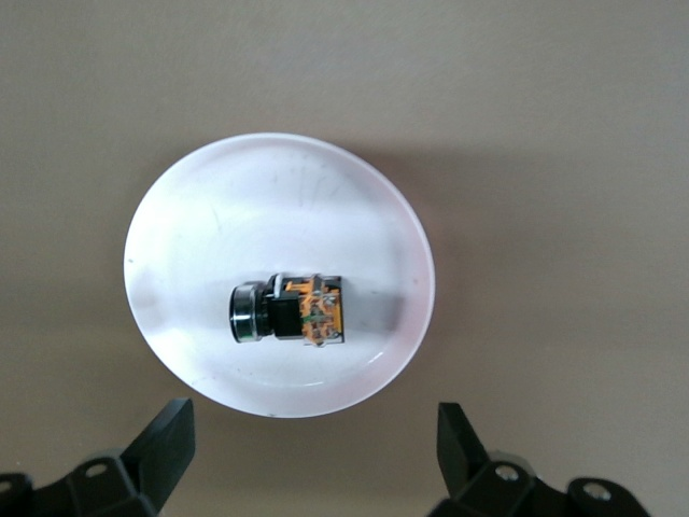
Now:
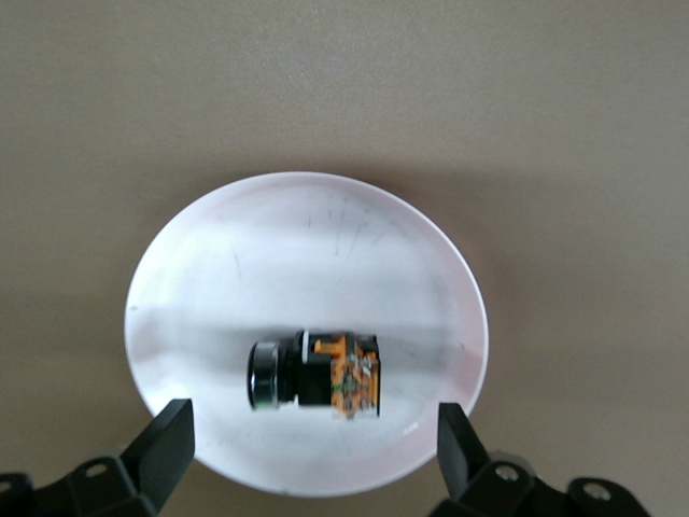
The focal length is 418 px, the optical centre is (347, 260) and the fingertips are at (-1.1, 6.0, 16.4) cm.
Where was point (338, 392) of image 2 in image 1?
[307, 323]
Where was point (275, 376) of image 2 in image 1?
[253, 312]
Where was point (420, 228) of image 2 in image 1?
[370, 181]
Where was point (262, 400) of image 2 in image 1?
[243, 333]
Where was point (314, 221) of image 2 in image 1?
[280, 178]
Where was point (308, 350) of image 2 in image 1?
[280, 289]
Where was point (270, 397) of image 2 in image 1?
[250, 331]
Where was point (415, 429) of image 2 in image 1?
[379, 356]
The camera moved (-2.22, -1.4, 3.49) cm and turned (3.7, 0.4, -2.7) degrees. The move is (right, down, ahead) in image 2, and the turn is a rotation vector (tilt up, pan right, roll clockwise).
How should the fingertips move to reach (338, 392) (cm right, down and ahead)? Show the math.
In image 1: (307, 323)
Lens distortion: small
With the camera's turn undone = (307, 323) rotated by (-3.7, -0.4, 2.7) degrees = (300, 349)
Parallax in y = 349 - 392 = -43 px
Pixels from centre = 349 - 260 = 89 px
Depth = (focal length * move down - pixels from centre * move ahead) / parallax = (418 * (-1.4) - 89 * 3.49) / (-43) = (-585.2 - 310.61) / (-43) = -895.81 / (-43) = 20.8 cm
Right of the camera = (x - centre x) * depth / focal length = (338 - 347) * 20.8 / 418 = -0.4 cm
Down from the camera = (y - centre y) * depth / focal length = (392 - 260) * 20.8 / 418 = 6.6 cm
Offset = (right, down, depth) - fingertips = (-0.4, 6.6, 20.8) - (-1.1, 6.0, 16.4) = (0.7, 0.6, 4.4) cm
Between the fingers? no
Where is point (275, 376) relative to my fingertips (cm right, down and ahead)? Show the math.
In image 1: (253, 312)
Lens distortion: small
With the camera's turn undone = (253, 312) rotated by (-3.7, -0.4, 2.7) degrees = (246, 335)
Parallax in y = 335 - 376 = -41 px
Pixels from centre = 335 - 260 = 75 px
Depth = (focal length * move down - pixels from centre * move ahead) / parallax = (418 * (-1.4) - 75 * 3.49) / (-41) = (-585.2 - 261.75) / (-41) = -846.95 / (-41) = 20.7 cm
Right of the camera = (x - centre x) * depth / focal length = (275 - 347) * 20.7 / 418 = -3.6 cm
Down from the camera = (y - centre y) * depth / focal length = (376 - 260) * 20.7 / 418 = 5.7 cm
Offset = (right, down, depth) - fingertips = (-3.6, 5.7, 20.7) - (-1.1, 6.0, 16.4) = (-2.5, -0.3, 4.3) cm
Between the fingers? no
